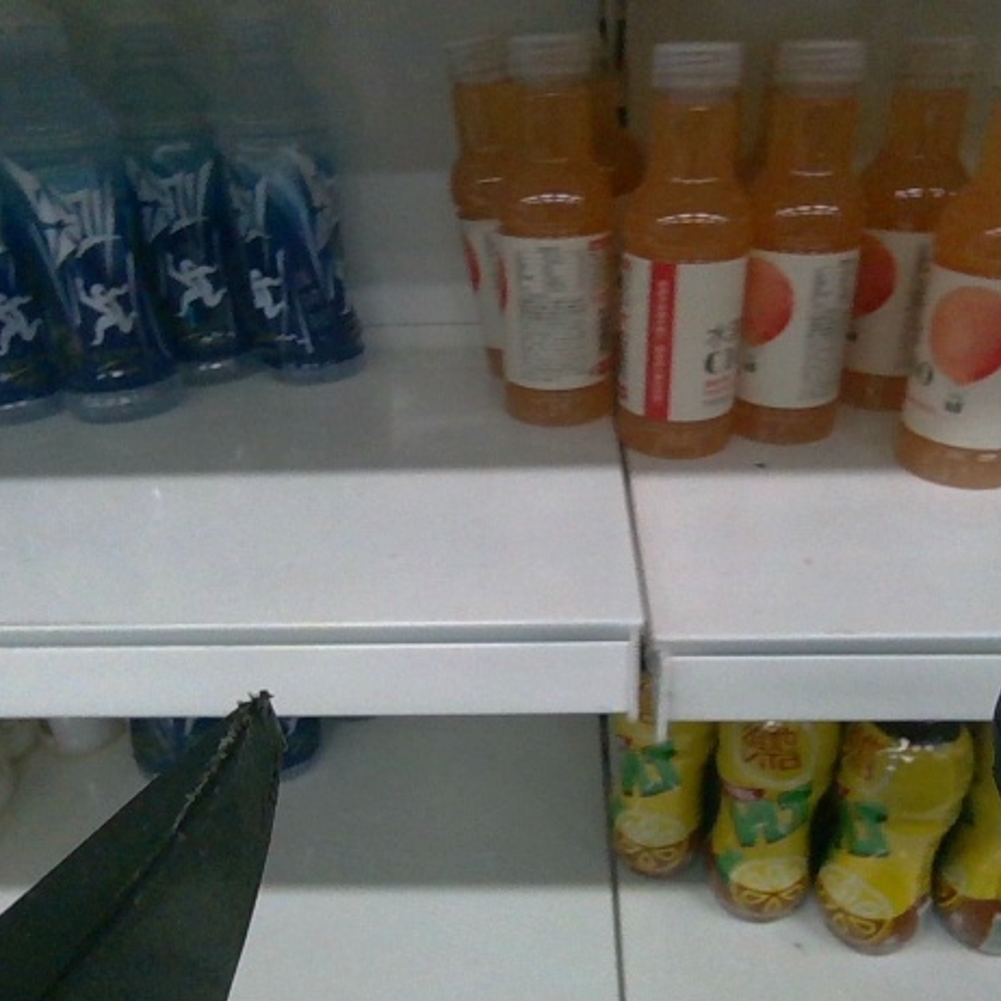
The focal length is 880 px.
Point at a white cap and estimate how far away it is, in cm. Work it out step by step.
Position in the image: (685, 66)
Endpoints: (653, 66), (742, 66)
Size in pixels = 742 − 653 = 89 px
Actual size ≈ 3.9 cm
Distance = focal length × actual size / size in pixels = 880 × 3.9 / 89 = 38.6 cm
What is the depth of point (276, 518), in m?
0.411
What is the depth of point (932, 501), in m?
0.420
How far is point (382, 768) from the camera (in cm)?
67.2
